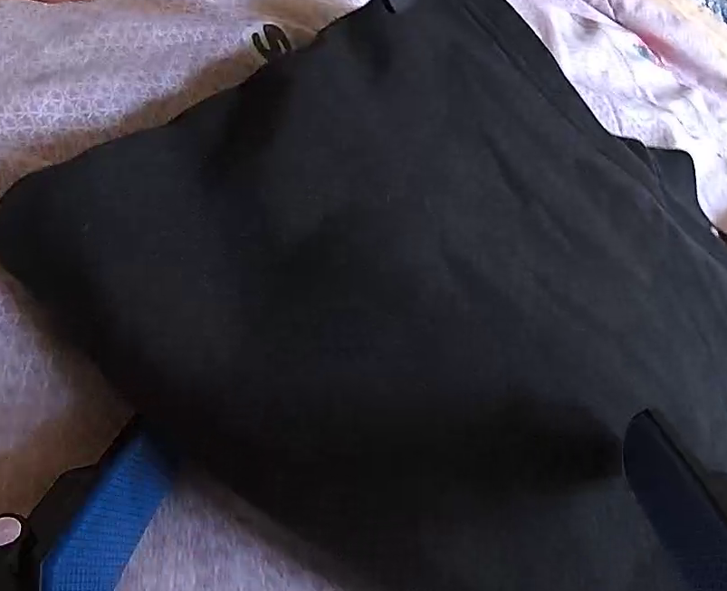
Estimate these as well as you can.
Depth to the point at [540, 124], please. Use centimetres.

19.0

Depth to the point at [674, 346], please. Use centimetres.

15.2

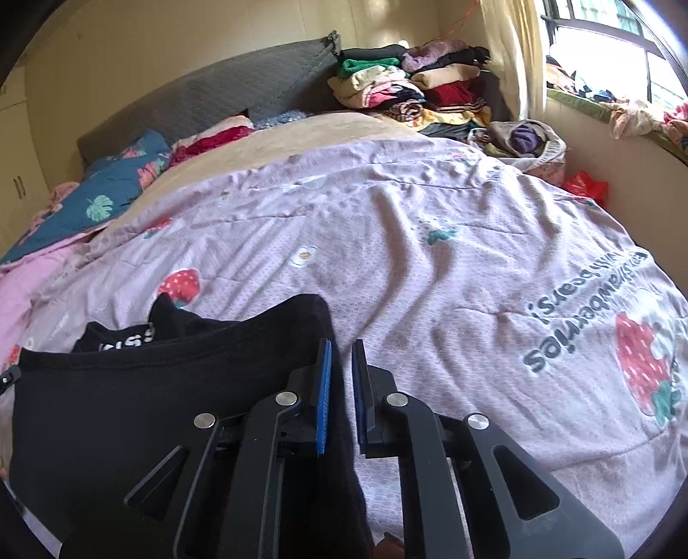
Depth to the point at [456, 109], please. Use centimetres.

117.2

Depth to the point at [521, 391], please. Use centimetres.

11.9

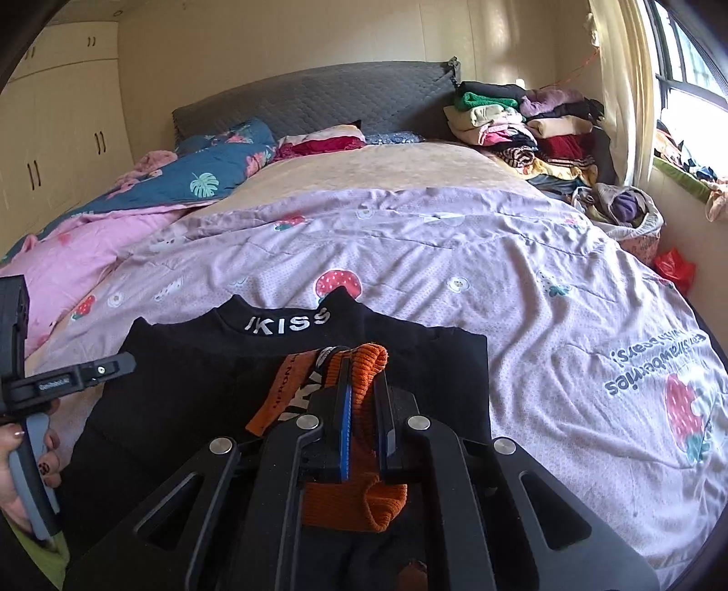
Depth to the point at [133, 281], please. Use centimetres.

41.2

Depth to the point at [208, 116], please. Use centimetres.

151.4

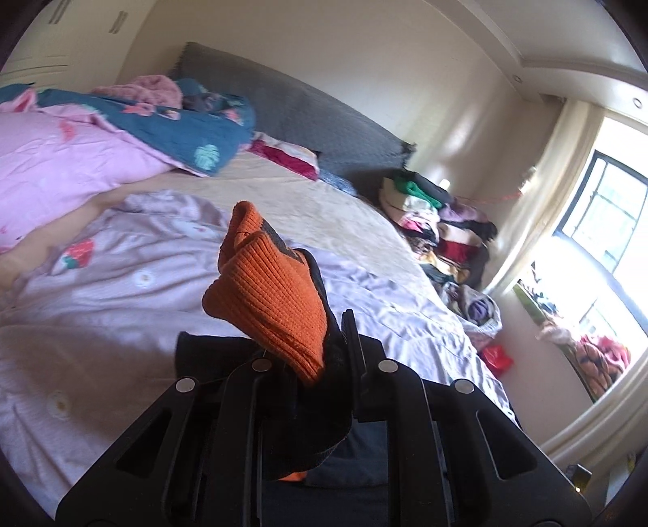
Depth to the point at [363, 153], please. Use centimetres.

188.2

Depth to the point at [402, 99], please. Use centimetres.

186.6

